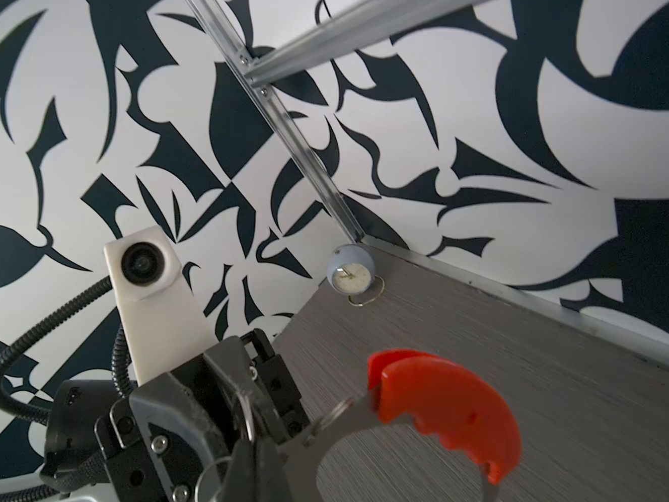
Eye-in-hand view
farther from lens, the spot at (642, 304) or the spot at (514, 114): the spot at (642, 304)
the spot at (25, 254)–the spot at (514, 114) distance: 70.5cm
the spot at (9, 445) depth (from camera): 52.0cm
the spot at (393, 323) distance from lens: 61.6cm
the spot at (550, 233) z distance from camera: 46.3cm
depth of the spot at (25, 254): 47.3cm
direct distance the spot at (550, 233)–the spot at (393, 323): 25.3cm
